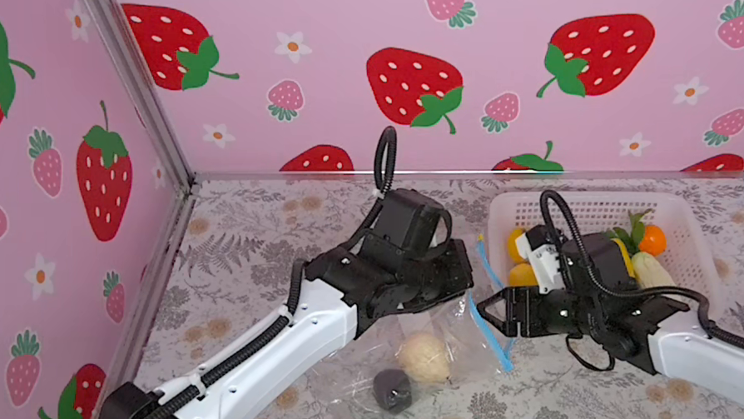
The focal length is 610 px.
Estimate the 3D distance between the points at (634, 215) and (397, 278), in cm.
59.1
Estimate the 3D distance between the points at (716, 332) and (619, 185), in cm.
67.7
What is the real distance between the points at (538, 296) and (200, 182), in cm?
79.7
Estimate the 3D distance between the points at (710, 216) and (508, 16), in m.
0.552
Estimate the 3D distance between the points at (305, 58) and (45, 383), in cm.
64.6
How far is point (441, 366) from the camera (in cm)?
91.1
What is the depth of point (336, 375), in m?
0.965
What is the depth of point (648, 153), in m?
1.244
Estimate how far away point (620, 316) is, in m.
0.674
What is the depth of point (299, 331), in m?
0.527
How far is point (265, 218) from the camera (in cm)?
117.6
